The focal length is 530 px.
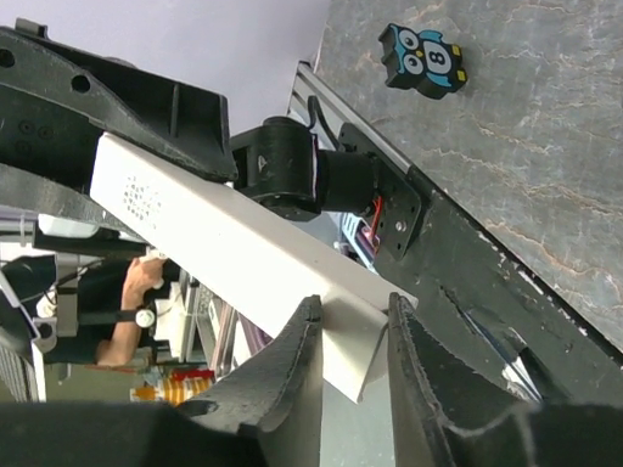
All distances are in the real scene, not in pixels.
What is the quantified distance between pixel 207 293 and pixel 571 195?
0.906m

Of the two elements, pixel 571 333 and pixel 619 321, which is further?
pixel 571 333

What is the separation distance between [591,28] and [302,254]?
0.881 feet

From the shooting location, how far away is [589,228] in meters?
0.308

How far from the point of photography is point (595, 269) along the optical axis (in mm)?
303

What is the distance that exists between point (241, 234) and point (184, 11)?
0.611 metres

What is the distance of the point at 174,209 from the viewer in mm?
195

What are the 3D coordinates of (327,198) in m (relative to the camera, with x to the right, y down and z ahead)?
(0.017, -0.033, 0.511)

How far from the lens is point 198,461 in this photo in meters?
0.040

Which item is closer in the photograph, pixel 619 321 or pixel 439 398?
pixel 439 398

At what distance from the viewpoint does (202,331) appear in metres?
1.143

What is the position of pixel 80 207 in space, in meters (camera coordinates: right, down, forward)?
(-0.102, -0.011, 0.244)

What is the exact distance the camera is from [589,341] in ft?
0.997

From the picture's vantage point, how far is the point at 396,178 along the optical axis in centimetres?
50.2

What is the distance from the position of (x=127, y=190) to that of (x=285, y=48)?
0.598 metres

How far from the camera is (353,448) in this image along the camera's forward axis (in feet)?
1.888

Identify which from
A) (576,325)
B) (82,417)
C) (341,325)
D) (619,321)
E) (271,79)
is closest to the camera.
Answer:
(82,417)

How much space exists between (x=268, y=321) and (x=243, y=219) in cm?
3.5

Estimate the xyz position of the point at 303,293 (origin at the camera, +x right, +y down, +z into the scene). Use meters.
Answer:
(-0.002, 0.018, 0.158)

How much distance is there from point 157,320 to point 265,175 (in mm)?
1082

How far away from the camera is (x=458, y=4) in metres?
0.440

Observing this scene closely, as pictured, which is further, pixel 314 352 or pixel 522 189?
pixel 522 189

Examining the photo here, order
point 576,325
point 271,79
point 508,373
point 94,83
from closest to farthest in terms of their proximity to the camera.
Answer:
point 94,83, point 576,325, point 508,373, point 271,79
